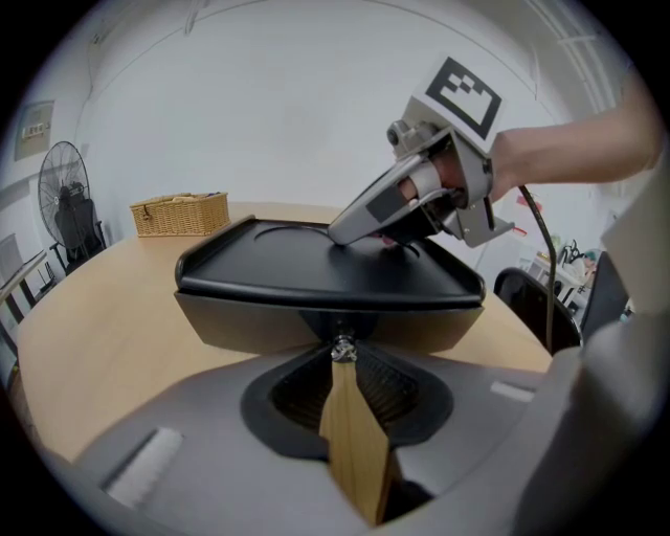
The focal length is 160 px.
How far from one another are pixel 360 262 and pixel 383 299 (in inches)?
1.48

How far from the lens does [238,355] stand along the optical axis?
12.8 cm

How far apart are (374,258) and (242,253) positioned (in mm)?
117

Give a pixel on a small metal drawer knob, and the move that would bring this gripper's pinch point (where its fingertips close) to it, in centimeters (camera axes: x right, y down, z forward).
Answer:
[338,349], offset (-0.6, 0.7, -0.3)

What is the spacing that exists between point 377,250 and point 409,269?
40 mm

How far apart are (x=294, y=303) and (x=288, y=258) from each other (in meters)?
0.045

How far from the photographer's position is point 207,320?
94 mm

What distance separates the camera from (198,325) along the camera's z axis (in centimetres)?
10.4

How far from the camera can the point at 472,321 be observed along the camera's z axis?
0.125 meters

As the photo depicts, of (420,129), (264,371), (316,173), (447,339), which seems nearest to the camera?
(264,371)

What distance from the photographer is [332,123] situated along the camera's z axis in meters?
0.596

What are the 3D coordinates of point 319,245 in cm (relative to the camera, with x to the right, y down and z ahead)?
(-1.7, -2.1, 15.5)

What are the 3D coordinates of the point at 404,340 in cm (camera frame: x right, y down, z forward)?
(6.1, 6.6, 12.7)

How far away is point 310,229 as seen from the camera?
0.641 feet

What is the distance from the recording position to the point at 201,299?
0.084 meters

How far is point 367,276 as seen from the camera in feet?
0.408

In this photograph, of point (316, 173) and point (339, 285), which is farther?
point (316, 173)

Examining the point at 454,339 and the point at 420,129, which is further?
the point at 454,339
